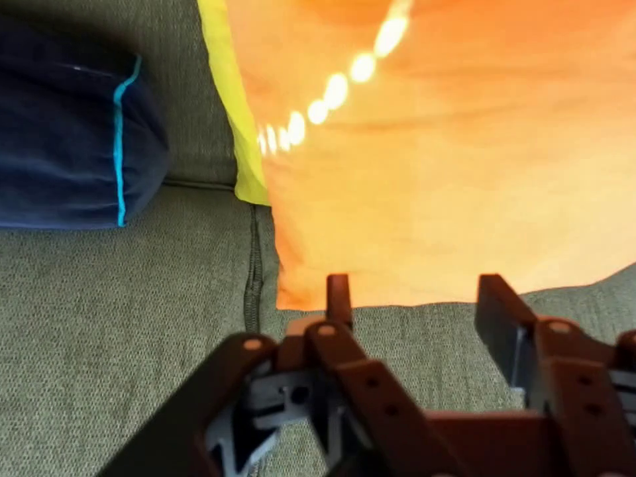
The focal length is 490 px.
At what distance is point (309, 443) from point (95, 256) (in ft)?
0.94

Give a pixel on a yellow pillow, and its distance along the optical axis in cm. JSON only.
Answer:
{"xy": [233, 106], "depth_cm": 44.5}

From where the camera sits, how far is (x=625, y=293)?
0.71 metres

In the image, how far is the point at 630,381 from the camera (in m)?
0.11

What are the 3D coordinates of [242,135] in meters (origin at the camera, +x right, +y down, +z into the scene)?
(-0.072, -0.098, 0.465)

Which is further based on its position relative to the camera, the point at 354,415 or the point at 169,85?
the point at 169,85

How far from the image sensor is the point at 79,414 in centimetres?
40.8

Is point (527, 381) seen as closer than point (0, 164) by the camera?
Yes

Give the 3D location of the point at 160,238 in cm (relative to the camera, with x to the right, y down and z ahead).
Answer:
(-16.4, 0.0, 51.2)

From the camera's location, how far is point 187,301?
1.608 ft

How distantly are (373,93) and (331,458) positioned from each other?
21.1 cm

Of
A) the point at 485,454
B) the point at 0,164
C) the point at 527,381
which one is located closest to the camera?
the point at 485,454

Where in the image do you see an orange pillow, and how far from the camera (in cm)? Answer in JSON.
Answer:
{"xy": [464, 186], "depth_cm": 32.0}

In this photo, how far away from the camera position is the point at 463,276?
0.39 m

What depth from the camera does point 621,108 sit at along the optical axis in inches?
11.51

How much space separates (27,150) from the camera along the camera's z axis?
0.38 m

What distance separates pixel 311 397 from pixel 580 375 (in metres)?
0.06

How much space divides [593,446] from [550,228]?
318 millimetres

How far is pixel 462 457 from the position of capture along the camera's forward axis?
8.3 centimetres
